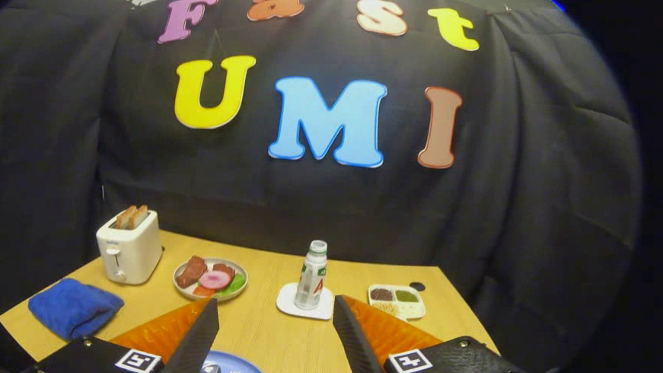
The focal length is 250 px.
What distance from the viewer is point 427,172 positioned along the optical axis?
629 millimetres

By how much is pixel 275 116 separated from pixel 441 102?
1.444 ft

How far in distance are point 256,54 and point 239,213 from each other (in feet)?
1.644

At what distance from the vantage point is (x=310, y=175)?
0.620m

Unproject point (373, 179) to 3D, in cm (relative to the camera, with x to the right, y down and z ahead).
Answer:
(10.7, -2.2, 62.5)

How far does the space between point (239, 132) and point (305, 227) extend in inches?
13.21

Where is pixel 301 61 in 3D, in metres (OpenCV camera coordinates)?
(-0.061, -0.368, 0.562)

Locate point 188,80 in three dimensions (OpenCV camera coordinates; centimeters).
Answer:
(-38.0, -35.5, 55.8)

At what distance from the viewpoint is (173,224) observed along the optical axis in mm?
637

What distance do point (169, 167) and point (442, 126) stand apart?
765 millimetres

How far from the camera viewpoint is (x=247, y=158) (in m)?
0.606

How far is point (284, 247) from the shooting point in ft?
2.155

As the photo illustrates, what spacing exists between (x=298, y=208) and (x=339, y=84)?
1.241 feet

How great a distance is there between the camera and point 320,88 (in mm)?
577

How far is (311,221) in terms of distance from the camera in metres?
0.643

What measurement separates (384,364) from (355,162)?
568 mm

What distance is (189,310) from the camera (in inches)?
3.85

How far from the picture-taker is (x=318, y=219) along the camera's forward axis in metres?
0.643
